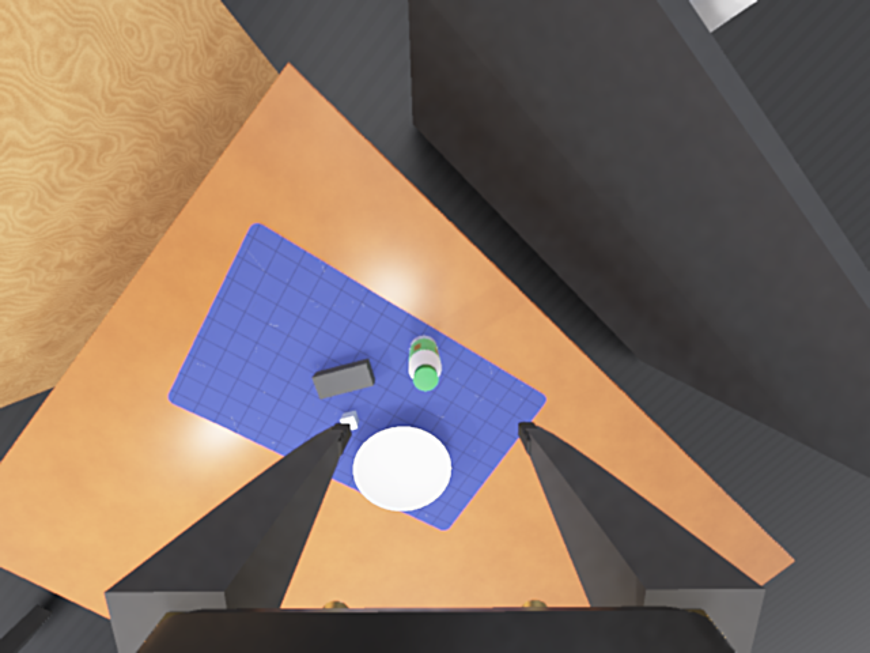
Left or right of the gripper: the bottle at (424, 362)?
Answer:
left
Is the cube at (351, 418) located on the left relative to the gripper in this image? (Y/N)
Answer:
Y
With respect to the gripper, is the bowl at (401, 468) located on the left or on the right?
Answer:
left
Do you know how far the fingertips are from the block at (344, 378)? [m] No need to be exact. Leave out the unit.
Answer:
0.36
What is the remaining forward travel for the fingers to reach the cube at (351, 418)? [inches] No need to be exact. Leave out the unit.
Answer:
13
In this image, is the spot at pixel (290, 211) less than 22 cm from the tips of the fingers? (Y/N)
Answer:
N
